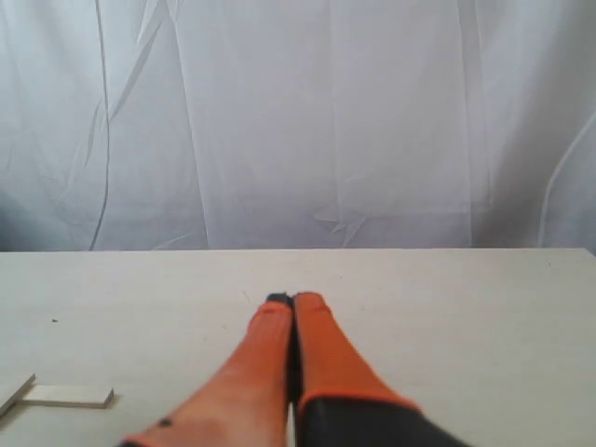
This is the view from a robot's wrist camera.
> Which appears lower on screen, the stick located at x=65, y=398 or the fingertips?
The stick located at x=65, y=398
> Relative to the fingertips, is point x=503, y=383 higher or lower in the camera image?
Lower
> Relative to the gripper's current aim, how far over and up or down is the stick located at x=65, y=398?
Left 214 mm and down 252 mm
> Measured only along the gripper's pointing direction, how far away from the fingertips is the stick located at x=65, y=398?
247 mm
